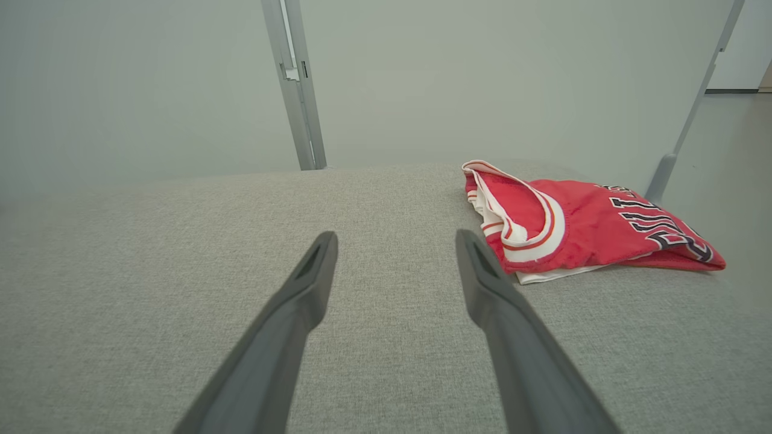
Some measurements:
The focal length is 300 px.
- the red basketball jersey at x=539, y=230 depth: 0.27 m
